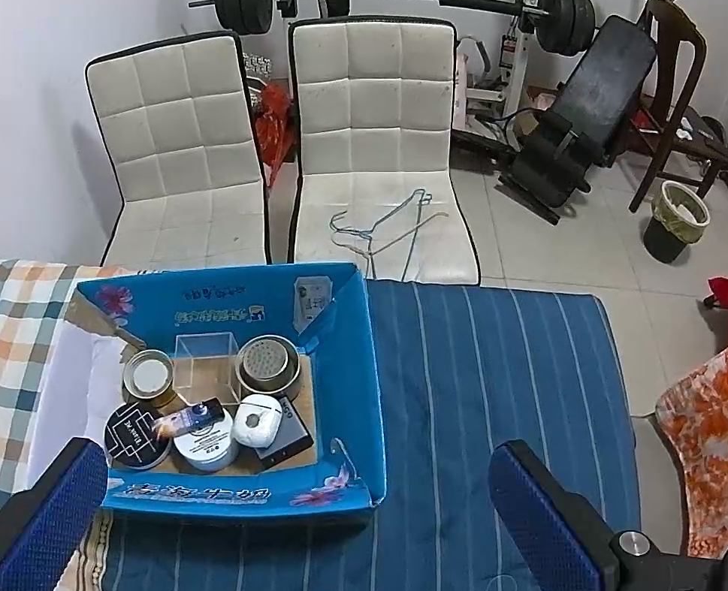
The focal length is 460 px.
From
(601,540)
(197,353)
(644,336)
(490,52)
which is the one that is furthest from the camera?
(490,52)

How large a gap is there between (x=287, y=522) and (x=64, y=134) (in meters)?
1.138

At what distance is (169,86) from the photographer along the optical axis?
3.079ft

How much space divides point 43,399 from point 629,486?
648mm

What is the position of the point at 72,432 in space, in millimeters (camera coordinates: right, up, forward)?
(-305, -146, 404)

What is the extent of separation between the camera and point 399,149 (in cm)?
113.7

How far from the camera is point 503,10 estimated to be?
1.510 m

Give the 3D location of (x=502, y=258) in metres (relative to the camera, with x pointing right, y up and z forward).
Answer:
(0.495, 0.131, 1.587)

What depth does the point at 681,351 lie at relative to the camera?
1382 millimetres

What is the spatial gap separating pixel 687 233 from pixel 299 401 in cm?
167.3

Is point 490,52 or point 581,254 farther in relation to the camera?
point 490,52

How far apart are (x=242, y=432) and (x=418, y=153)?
3.019 ft

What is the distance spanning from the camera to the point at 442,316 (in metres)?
0.569

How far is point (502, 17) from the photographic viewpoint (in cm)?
174.8

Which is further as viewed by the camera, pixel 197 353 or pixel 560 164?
pixel 560 164

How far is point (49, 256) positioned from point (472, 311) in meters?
1.042

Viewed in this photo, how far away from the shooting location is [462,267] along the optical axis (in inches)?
39.32

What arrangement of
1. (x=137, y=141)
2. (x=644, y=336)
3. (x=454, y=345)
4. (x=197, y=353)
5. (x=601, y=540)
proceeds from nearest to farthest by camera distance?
1. (x=601, y=540)
2. (x=197, y=353)
3. (x=454, y=345)
4. (x=137, y=141)
5. (x=644, y=336)

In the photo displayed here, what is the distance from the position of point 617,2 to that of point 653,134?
67.7cm

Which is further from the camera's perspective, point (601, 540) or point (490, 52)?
point (490, 52)

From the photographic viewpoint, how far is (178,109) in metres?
0.980

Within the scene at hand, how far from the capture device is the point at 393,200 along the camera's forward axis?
111.7 cm

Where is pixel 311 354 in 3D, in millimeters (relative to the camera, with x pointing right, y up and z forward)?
(-60, -68, 523)
